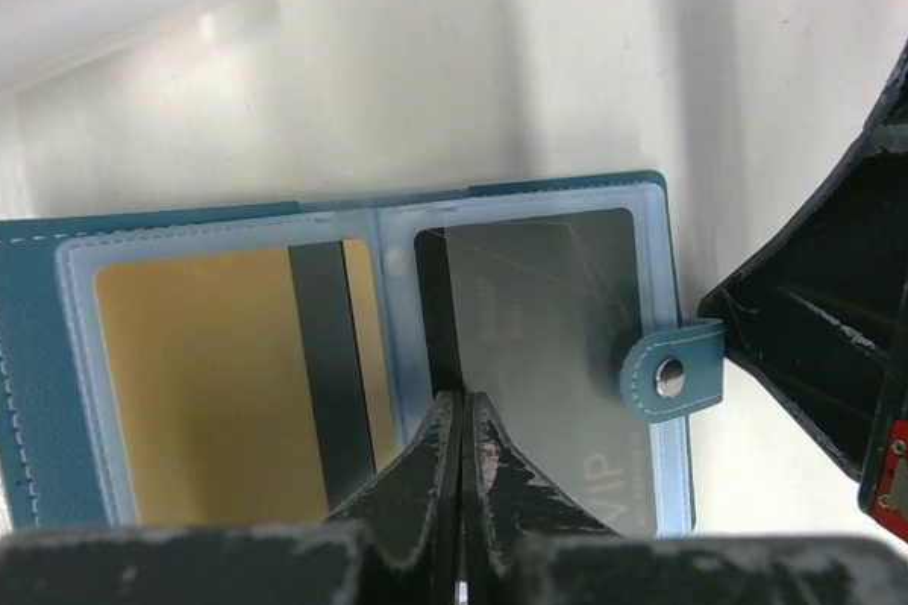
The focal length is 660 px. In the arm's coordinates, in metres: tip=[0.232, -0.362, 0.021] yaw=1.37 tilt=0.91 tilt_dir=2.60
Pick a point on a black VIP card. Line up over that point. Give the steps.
Black VIP card: at (531, 299)
Going straight down, the gripper lands at: (446, 399)
Error right in the picture ≈ 0.019 m
Error up in the picture ≈ 0.024 m
Picture right, in the arm's axes = (cos(yaw), sin(yaw)) = (cos(1.37), sin(1.37)) = (0.199, 0.980)
Picture up, in the arm's axes = (-sin(yaw), cos(yaw)) = (-0.980, 0.199)
Move = error right × picture right + error up × picture up = 0.019 × (0.199, 0.980) + 0.024 × (-0.980, 0.199) = (-0.020, 0.023) m
Goal = tip + move = (0.232, -0.362) + (-0.020, 0.023) = (0.212, -0.339) m
Distance to move = √((-0.020)² + 0.023²) = 0.030 m
Lined up already (within 0.02 m)? 0.030 ≥ 0.02, so no
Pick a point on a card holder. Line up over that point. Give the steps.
Card holder: at (223, 346)
Going straight down, the gripper lands at: (446, 399)
Error right in the picture ≈ -0.050 m
Error up in the picture ≈ 0.015 m
Picture right, in the arm's axes = (cos(yaw), sin(yaw)) = (cos(1.37), sin(1.37)) = (0.199, 0.980)
Picture up, in the arm's axes = (-sin(yaw), cos(yaw)) = (-0.980, 0.199)
Move = error right × picture right + error up × picture up = -0.050 × (0.199, 0.980) + 0.015 × (-0.980, 0.199) = (-0.025, -0.046) m
Goal = tip + move = (0.232, -0.362) + (-0.025, -0.046) = (0.207, -0.408) m
Distance to move = √((-0.025)² + (-0.046)²) = 0.052 m
Lined up already (within 0.02 m)? 0.052 ≥ 0.02, so no
